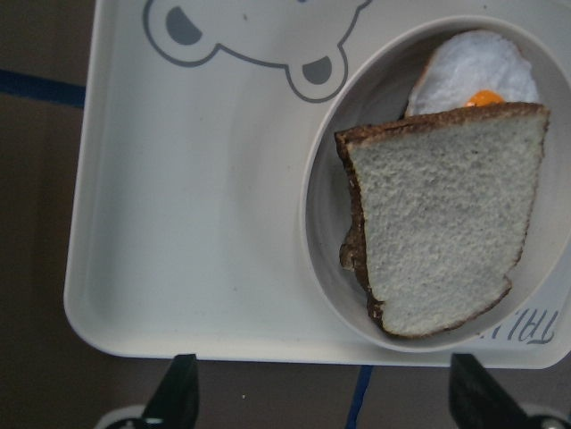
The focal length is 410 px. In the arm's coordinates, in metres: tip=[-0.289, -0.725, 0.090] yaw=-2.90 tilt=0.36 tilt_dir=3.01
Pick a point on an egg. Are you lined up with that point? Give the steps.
Egg: pixel (478, 67)
Going straight down, the gripper lands at: (258, 279)
Offset right in the picture ~ 0.114 m
Offset up in the picture ~ 0.115 m
Picture right, in the arm's axes = (cos(yaw), sin(yaw)) = (cos(-2.90), sin(-2.90)) = (-0.971, -0.239)
Picture up, in the arm's axes = (-sin(yaw), cos(yaw)) = (0.239, -0.971)
Move = offset right * picture right + offset up * picture up = 0.114 * (-0.971, -0.239) + 0.115 * (0.239, -0.971) = (-0.083, -0.139) m
New position = tip + move = (-0.289, -0.725) + (-0.083, -0.139) = (-0.372, -0.864) m
Distance to move = sqrt((-0.083)**2 + (-0.139)**2) = 0.162 m
Lined up (within 0.02 m)? 0.162 >= 0.02, so no
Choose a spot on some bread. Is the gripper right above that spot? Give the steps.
Bread: pixel (442, 183)
Going straight down, the gripper lands at: (258, 279)
Offset right in the picture ~ 0.089 m
Offset up in the picture ~ 0.056 m
Picture right, in the arm's axes = (cos(yaw), sin(yaw)) = (cos(-2.90), sin(-2.90)) = (-0.971, -0.239)
Picture up, in the arm's axes = (-sin(yaw), cos(yaw)) = (0.239, -0.971)
Move = offset right * picture right + offset up * picture up = 0.089 * (-0.971, -0.239) + 0.056 * (0.239, -0.971) = (-0.073, -0.076) m
New position = tip + move = (-0.289, -0.725) + (-0.073, -0.076) = (-0.362, -0.801) m
Distance to move = sqrt((-0.073)**2 + (-0.076)**2) = 0.105 m
Lined up (within 0.02 m)? 0.105 >= 0.02, so no
